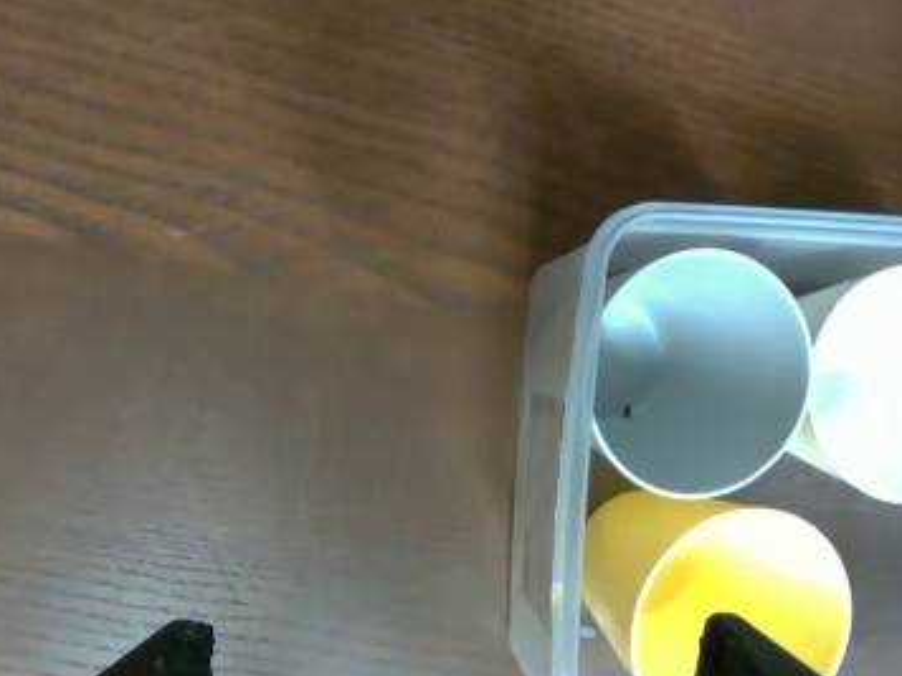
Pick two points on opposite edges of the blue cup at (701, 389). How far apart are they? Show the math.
True span ≈ 7.8 cm
Edges: (695, 498), (709, 248)
Apparent span = √((709 − 695)² + (498 − 248)²) = 250 px
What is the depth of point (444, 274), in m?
0.328
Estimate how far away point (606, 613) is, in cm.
27.3
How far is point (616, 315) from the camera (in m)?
0.332
